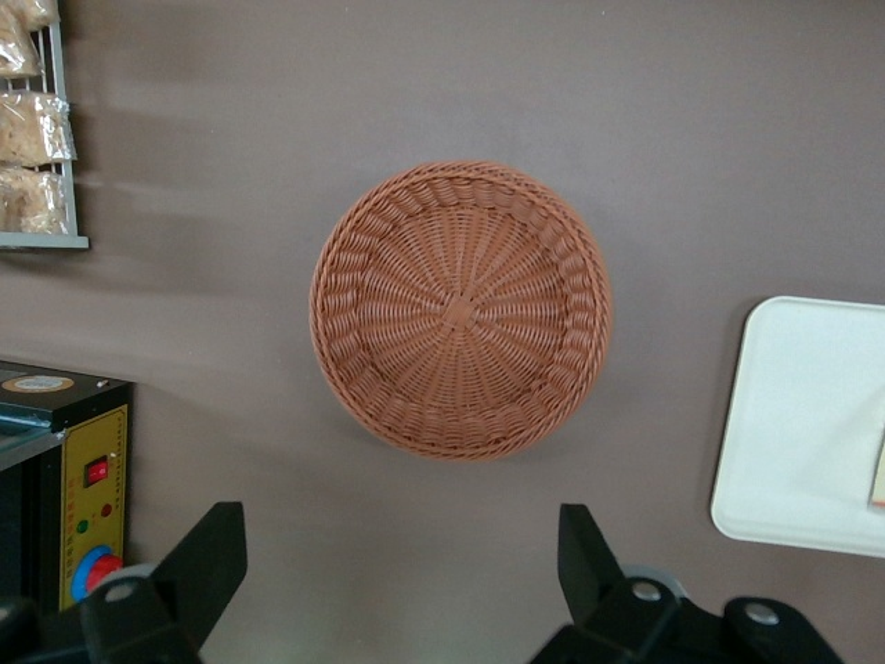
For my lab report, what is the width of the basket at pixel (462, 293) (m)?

0.290 m

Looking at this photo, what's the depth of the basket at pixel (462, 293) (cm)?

55.7 cm

